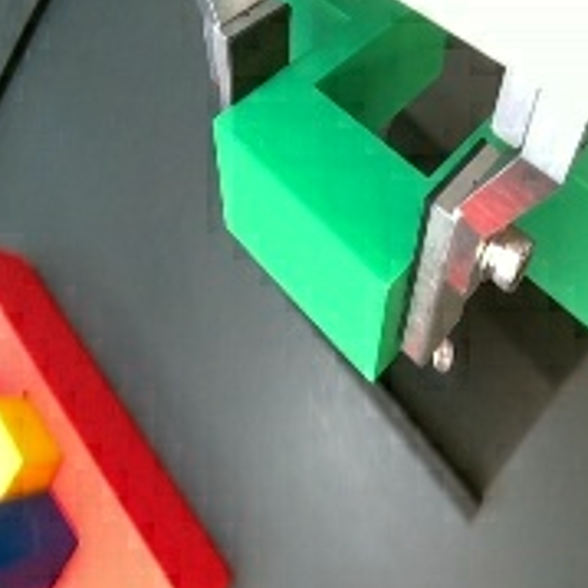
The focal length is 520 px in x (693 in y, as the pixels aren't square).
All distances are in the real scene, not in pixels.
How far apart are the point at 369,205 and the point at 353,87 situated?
0.052m

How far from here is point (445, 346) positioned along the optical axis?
0.254 m

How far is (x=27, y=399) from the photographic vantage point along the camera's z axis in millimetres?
292

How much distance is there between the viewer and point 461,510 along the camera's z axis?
211 millimetres

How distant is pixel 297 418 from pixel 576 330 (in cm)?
14.8

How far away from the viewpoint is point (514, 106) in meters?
0.102

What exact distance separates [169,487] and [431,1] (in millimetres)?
275

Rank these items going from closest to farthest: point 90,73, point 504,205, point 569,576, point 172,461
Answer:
point 504,205 < point 569,576 < point 172,461 < point 90,73

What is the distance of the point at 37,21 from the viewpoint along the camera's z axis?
1.308 feet

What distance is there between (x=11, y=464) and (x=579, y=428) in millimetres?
282

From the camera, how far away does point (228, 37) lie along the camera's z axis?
145 millimetres

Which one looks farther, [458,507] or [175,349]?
[175,349]

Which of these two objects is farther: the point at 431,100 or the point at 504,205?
the point at 431,100

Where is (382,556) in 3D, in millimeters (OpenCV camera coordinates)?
(47, 105, 267)

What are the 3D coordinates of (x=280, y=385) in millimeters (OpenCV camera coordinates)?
(-8, 40, 298)

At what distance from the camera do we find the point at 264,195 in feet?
0.486

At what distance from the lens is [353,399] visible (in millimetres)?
282

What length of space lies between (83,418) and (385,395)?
175mm

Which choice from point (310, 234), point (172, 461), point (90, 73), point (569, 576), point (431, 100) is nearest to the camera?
point (310, 234)

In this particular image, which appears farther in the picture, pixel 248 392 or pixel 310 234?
pixel 248 392

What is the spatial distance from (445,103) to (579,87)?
0.741 feet

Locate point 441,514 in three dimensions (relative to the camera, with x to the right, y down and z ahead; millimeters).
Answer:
(76, 85, 259)

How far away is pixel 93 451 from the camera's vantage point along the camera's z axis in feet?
0.914
